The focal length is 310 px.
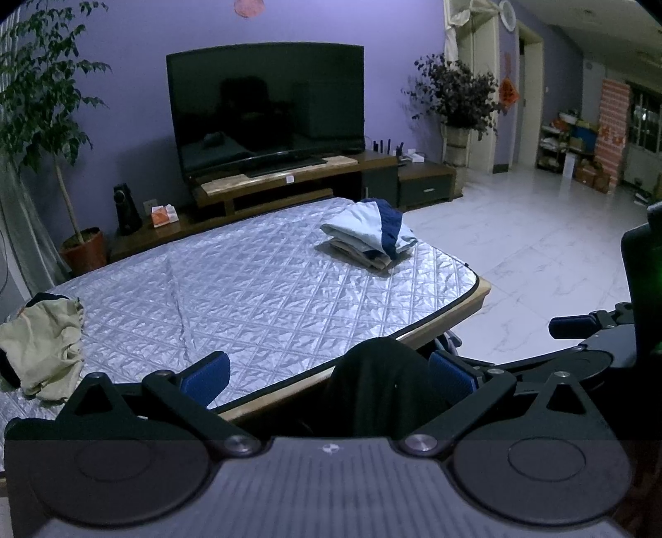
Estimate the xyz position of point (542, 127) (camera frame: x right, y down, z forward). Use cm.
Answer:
(336.2, -238.2, 358.4)

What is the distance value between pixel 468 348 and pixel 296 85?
1528 mm

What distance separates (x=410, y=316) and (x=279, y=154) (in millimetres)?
1331

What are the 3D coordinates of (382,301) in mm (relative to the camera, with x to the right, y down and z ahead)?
(108, 50, 639)

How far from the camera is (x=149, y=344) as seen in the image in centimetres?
54.0

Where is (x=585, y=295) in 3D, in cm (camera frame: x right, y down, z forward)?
(141.7, 10.0, 127.2)

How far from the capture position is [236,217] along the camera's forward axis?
143.6cm

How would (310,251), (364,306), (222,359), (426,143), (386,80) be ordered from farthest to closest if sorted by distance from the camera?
(426,143)
(386,80)
(310,251)
(364,306)
(222,359)

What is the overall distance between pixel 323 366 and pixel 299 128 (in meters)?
1.474

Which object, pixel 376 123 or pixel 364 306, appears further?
pixel 376 123

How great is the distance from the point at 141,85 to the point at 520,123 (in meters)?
4.760

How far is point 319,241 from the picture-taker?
87.2 cm

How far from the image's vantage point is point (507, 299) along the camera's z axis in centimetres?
128.2

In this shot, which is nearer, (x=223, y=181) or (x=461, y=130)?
(x=223, y=181)

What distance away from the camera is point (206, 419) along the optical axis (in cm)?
6.8

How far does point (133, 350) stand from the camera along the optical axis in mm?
522

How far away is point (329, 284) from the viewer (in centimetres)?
69.6

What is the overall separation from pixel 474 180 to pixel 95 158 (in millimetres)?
3308

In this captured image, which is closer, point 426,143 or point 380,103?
point 380,103

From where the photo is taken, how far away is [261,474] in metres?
0.048

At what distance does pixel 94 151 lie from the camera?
1.213 meters

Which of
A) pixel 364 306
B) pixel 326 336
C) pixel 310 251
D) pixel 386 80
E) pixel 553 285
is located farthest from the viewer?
pixel 386 80

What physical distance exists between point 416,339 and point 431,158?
245.9cm
